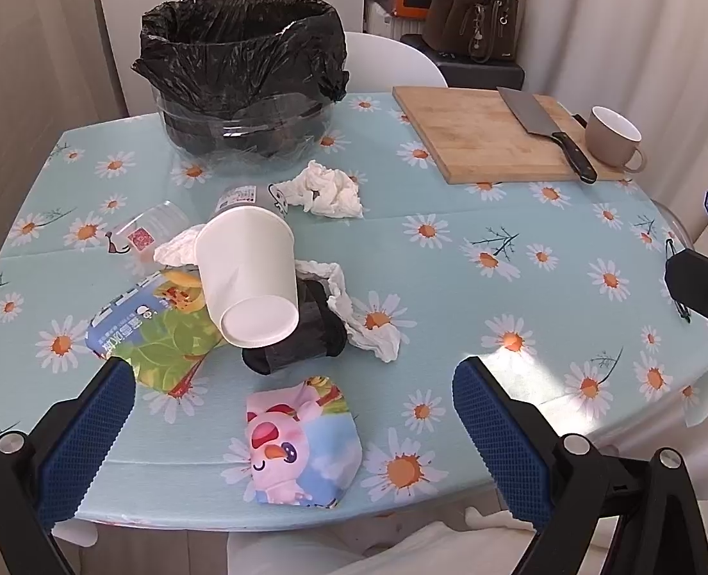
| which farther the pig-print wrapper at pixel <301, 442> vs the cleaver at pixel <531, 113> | the cleaver |
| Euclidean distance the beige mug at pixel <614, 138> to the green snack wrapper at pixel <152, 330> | 65.7 centimetres |
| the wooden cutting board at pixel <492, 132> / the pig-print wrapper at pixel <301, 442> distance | 51.7 centimetres |
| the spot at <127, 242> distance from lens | 30.4 centimetres |
